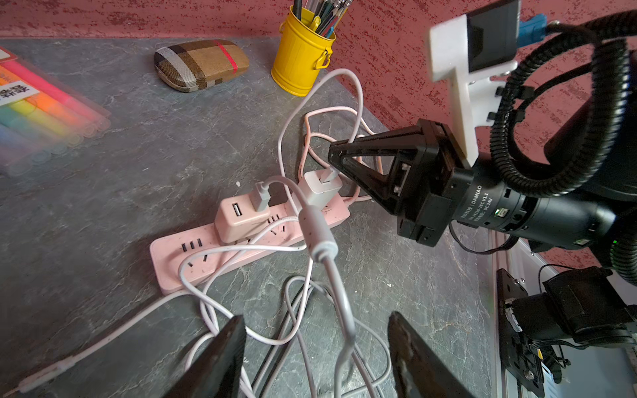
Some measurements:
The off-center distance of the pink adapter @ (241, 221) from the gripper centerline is sixty-two millimetres left.
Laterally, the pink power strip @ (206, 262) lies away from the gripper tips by ninety-eight millimetres left.
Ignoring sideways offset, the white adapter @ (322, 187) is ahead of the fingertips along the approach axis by one hundred forty-nine millimetres.
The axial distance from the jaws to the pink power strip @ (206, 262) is ninety-one millimetres.
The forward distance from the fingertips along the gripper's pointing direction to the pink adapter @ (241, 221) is ninety-six millimetres.
